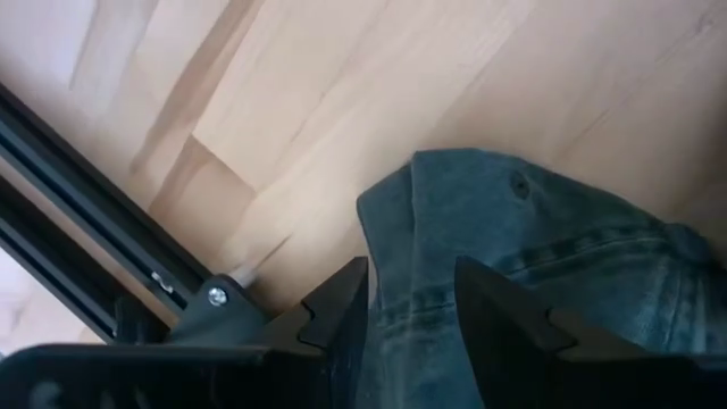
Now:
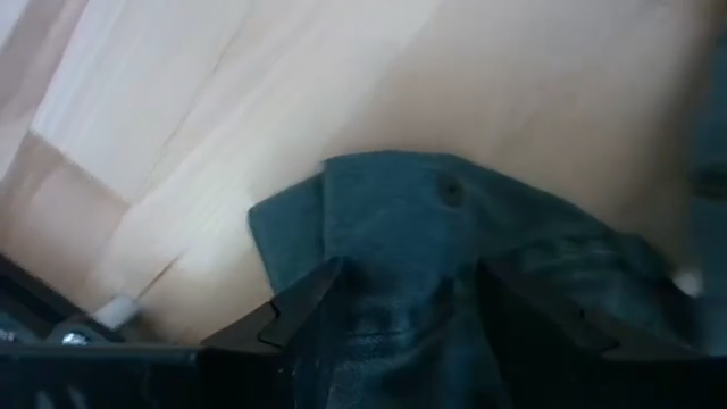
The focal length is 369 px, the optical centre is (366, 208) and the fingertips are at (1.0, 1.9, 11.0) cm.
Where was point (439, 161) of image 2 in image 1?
[510, 161]
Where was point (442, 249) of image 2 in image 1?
[508, 234]
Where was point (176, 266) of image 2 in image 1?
[290, 241]
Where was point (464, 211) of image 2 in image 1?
[528, 204]
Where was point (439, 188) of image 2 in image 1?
[510, 183]
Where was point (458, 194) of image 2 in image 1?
[525, 189]
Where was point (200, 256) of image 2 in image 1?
[310, 232]
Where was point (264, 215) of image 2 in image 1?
[367, 200]
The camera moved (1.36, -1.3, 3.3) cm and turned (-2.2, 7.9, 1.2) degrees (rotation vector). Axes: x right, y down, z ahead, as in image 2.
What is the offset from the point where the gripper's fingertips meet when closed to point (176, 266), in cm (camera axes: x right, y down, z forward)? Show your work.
In image 1: (290, 241)
Lens distortion: small
With the camera's turn undone = (290, 241) rotated by (2.2, -7.9, -1.2) degrees = (236, 230)
Parallax in x = 236 − 176 = 60 px
Pixels from centre = 236 − 366 = -130 px
Depth = (focal length × move right − pixels from centre × move ahead) / parallax = (369 × 1.36 − (-130) × 3.3) / 60 = (501.84 − (-429)) / 60 = 930.84 / 60 = 15.5 cm
Right of the camera = (x − centre x) × depth / focal length = (176 − 366) × 15.5 / 369 = -8.0 cm
Down from the camera = (y − centre y) × depth / focal length = (266 − 208) × 15.5 / 369 = 2.4 cm
Offset = (right, down, depth) − fingertips = (-8.0, 2.4, 15.5) − (1.0, 1.9, 11.0) = (-9.0, 0.5, 4.5) cm
Is that point where the fingertips would close? no
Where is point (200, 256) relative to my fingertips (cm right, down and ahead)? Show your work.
In image 1: (310, 232)
Lens distortion: small
With the camera's turn undone = (310, 232) rotated by (2.2, -7.9, -1.2) degrees = (257, 220)
Parallax in x = 257 − 200 = 57 px
Pixels from centre = 257 − 366 = -109 px
Depth = (focal length × move right − pixels from centre × move ahead) / parallax = (369 × 1.36 − (-109) × 3.3) / 57 = (501.84 − (-359.7)) / 57 = 861.54 / 57 = 15.1 cm
Right of the camera = (x − centre x) × depth / focal length = (200 − 366) × 15.1 / 369 = -6.8 cm
Down from the camera = (y − centre y) × depth / focal length = (256 − 208) × 15.1 / 369 = 2.0 cm
Offset = (right, down, depth) − fingertips = (-6.8, 2.0, 15.1) − (1.0, 1.9, 11.0) = (-7.8, 0.1, 4.1) cm
Is that point where the fingertips would close? no
